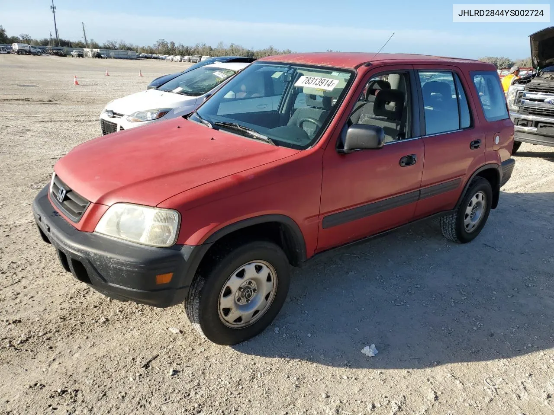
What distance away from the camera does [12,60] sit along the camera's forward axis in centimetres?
4100

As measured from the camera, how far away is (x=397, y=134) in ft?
12.2

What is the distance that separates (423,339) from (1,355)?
9.53 ft

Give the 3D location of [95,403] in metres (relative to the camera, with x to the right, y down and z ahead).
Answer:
(-1.04, 1.12, 2.44)

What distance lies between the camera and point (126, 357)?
9.20ft

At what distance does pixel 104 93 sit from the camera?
1720 cm

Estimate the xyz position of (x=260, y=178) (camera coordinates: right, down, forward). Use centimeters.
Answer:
(-11, -19, 275)

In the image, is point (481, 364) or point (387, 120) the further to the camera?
point (387, 120)

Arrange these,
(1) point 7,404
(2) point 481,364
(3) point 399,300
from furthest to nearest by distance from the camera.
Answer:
1. (3) point 399,300
2. (2) point 481,364
3. (1) point 7,404

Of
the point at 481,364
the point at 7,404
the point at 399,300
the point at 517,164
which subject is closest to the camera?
the point at 7,404

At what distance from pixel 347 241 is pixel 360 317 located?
61cm

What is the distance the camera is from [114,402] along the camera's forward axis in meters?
2.47

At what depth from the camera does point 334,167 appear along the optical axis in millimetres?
3137

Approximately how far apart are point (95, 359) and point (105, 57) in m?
75.1

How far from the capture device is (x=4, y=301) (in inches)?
128

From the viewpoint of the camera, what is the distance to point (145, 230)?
8.09 ft

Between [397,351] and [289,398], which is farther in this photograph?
[397,351]

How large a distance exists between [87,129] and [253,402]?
8770mm

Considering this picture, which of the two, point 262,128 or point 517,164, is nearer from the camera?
point 262,128

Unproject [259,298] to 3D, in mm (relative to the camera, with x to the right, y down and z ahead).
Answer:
(-124, 648, 3035)

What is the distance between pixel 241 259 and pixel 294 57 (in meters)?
2.11

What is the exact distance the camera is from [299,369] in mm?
2842

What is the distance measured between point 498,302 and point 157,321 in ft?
9.57
